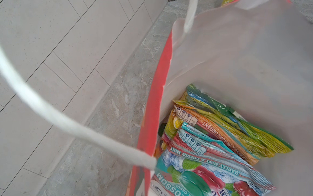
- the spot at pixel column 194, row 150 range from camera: 28 centimeters
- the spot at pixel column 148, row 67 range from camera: 60 centimeters
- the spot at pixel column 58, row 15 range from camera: 48 centimeters
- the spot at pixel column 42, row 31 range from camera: 45 centimeters
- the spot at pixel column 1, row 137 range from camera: 41 centimeters
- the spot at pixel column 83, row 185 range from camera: 42 centimeters
